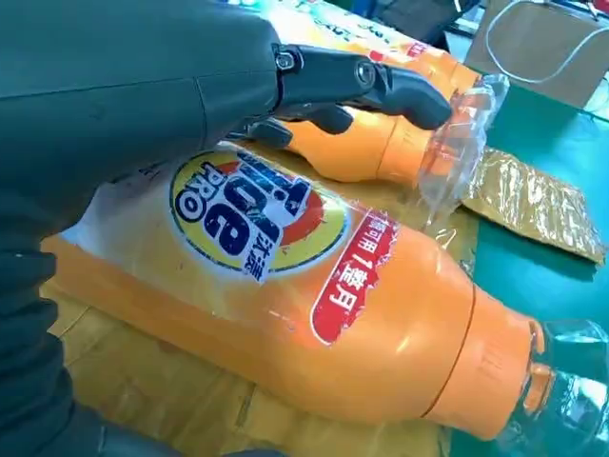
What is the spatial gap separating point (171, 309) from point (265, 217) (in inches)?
1.82

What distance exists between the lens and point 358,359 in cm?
12.8

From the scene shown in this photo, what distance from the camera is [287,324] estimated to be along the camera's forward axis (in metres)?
0.132

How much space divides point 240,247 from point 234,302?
1.8cm

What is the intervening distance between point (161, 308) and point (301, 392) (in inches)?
2.25

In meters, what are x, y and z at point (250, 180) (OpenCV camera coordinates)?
(-0.018, -0.017, 0.144)

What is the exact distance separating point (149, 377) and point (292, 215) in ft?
0.311

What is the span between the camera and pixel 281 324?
13.3 centimetres

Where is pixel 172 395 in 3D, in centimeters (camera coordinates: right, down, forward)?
(-5.3, 6.8, 16.8)

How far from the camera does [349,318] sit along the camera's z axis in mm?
130

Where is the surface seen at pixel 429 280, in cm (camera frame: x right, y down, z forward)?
(4.3, 1.8, 13.7)

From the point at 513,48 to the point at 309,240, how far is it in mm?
642

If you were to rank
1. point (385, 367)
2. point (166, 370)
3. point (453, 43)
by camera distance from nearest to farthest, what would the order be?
point (385, 367) → point (166, 370) → point (453, 43)

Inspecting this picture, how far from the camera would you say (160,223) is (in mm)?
142

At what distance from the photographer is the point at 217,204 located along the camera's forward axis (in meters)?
0.140

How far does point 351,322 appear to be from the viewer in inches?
5.10

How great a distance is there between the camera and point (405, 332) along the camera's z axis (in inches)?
5.06

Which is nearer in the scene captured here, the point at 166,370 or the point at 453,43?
the point at 166,370

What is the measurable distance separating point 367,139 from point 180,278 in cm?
17.3

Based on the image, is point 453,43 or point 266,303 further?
point 453,43

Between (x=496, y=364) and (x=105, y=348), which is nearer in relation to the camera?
(x=496, y=364)

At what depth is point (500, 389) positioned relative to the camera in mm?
128

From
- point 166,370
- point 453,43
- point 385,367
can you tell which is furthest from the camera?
point 453,43
